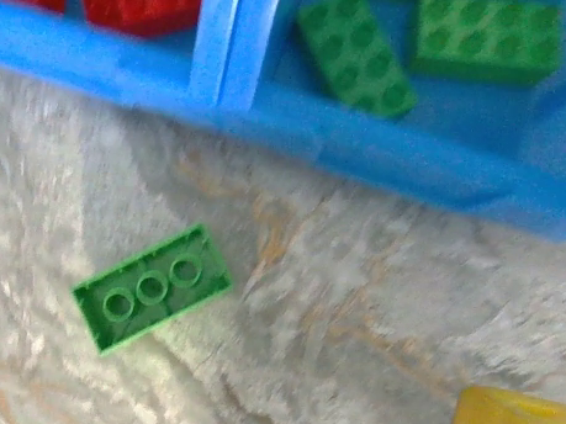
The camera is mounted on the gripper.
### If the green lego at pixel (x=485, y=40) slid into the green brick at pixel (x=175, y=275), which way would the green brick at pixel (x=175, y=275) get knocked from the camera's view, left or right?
Left

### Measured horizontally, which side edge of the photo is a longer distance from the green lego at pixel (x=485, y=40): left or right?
Left

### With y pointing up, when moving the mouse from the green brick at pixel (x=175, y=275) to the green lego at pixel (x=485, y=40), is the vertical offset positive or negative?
Positive

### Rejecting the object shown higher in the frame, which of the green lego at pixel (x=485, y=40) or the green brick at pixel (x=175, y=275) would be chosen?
The green brick

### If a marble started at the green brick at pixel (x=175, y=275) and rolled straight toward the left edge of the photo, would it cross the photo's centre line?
No

